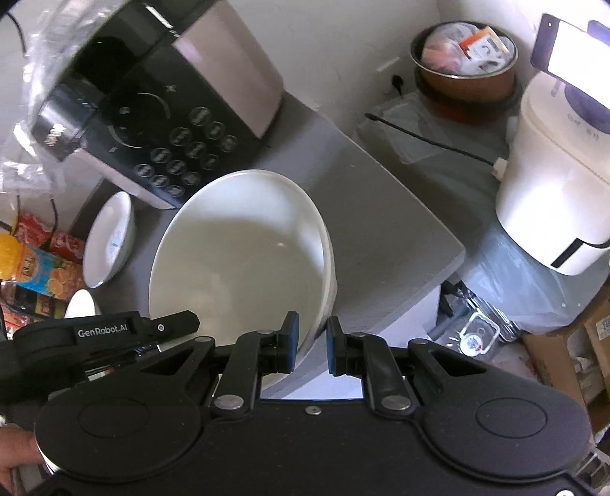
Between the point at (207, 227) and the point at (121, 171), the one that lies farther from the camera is the point at (121, 171).
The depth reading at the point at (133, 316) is 0.136m.
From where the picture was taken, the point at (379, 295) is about 0.219m away.
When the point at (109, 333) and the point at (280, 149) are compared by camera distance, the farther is the point at (280, 149).
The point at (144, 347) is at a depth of 0.143m.
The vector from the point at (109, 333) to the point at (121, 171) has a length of 0.187m.
